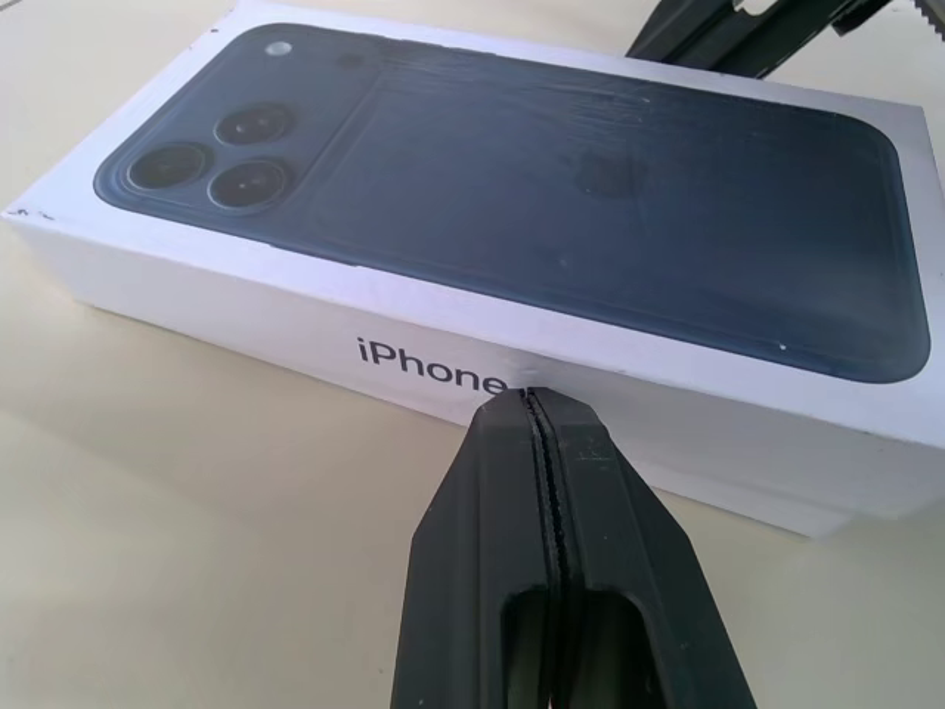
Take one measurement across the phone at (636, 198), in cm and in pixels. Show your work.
True size ≈ 15.5 cm
Edges: (177, 93), (915, 263)
Size in pixels = √((915 − 177)² + (263 − 93)²) = 757 px
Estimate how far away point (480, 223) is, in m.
0.106
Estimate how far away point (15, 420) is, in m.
0.128
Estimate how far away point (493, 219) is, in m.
0.107
